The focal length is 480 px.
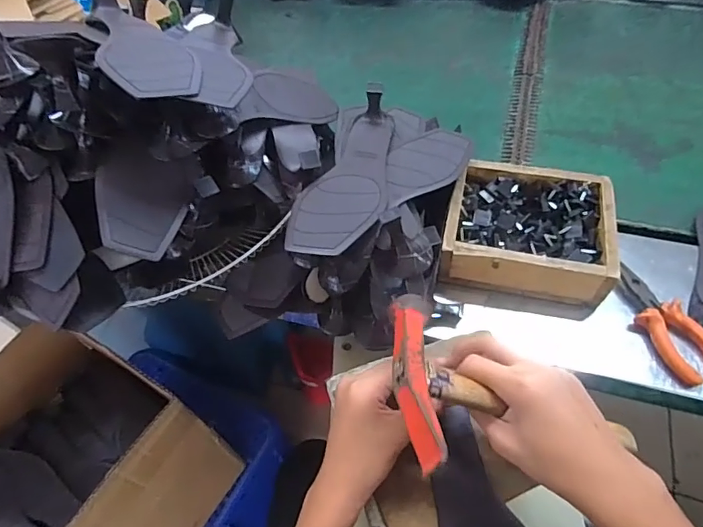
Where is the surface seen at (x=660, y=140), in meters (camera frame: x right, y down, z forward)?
(0.443, -0.177, 0.683)

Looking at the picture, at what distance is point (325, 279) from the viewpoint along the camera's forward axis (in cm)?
49.5

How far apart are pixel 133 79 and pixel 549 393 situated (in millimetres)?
398

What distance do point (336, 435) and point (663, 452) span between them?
114.2 centimetres

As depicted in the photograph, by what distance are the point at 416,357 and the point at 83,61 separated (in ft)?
1.247

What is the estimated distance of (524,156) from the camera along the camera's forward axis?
690mm

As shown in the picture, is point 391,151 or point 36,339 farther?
point 36,339

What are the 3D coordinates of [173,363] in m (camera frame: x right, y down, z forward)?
(-0.404, 0.226, 1.081)

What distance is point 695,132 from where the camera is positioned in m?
0.687

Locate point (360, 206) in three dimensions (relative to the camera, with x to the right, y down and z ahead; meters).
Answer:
(0.009, -0.057, 0.477)

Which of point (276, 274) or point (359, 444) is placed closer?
point (359, 444)

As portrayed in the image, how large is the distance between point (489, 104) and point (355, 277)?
459 mm

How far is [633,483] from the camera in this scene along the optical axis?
1.035 ft

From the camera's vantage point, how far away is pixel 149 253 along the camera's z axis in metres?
0.438

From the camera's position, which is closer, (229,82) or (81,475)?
(229,82)

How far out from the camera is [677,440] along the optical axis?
115.9cm

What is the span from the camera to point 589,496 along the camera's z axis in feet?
1.035

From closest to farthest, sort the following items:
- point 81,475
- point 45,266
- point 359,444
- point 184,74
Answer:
point 359,444 → point 184,74 → point 45,266 → point 81,475

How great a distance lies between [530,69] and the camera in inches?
31.76

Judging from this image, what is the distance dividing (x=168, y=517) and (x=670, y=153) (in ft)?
3.058

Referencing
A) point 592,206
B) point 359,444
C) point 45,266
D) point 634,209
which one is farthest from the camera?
point 634,209

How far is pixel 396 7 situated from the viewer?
967mm

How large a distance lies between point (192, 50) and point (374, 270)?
0.279m
